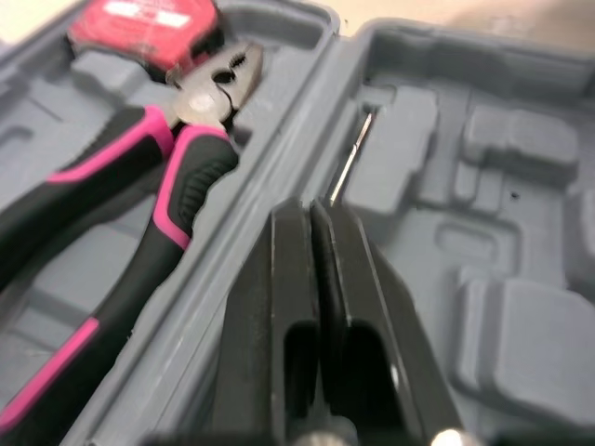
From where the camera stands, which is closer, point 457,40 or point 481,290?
point 481,290

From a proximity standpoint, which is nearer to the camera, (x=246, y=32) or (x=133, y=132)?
(x=133, y=132)

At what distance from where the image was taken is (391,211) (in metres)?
0.108

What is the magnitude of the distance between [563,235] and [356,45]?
0.349 ft

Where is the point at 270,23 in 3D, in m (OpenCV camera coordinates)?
(-0.014, -0.096, 0.178)

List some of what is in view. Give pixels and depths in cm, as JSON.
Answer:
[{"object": "thin metal shaft", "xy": [350, 159], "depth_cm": 12.5}]

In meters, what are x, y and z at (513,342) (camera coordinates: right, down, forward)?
(0.049, 0.028, 0.083)

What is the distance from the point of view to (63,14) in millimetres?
162

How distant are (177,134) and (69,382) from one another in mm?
85

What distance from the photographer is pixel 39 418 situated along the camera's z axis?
7.9 centimetres

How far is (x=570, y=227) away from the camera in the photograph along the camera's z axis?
108 millimetres

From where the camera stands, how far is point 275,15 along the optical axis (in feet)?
0.581

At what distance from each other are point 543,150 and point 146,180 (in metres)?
0.133

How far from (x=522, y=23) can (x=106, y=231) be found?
23.4 centimetres

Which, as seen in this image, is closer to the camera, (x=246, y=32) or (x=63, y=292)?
(x=63, y=292)

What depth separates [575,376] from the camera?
0.079 meters

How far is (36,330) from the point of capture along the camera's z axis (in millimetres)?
97

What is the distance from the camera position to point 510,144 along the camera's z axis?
12.1 cm
